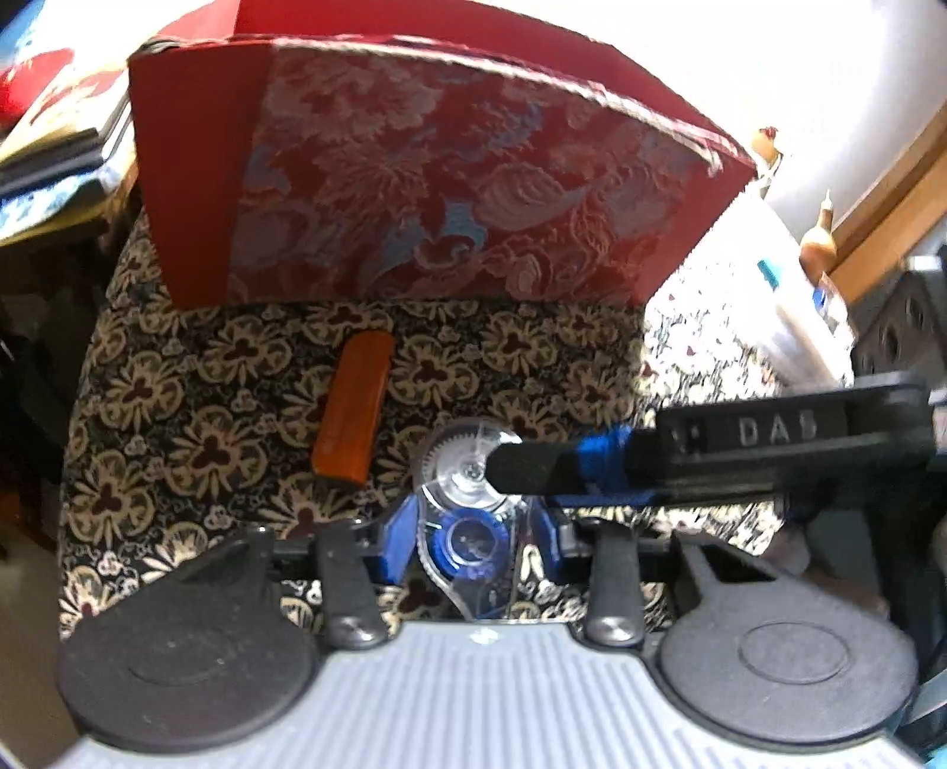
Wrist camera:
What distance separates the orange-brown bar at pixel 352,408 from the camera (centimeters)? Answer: 16.7 centimeters.
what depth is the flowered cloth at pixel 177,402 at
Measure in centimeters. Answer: 15.0 centimeters.
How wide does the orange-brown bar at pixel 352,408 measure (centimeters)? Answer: 2.2 centimeters.
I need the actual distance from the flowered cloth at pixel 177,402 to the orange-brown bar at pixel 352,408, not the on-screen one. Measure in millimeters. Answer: 78 millimeters.
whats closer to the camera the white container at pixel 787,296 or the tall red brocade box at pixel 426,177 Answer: The tall red brocade box.
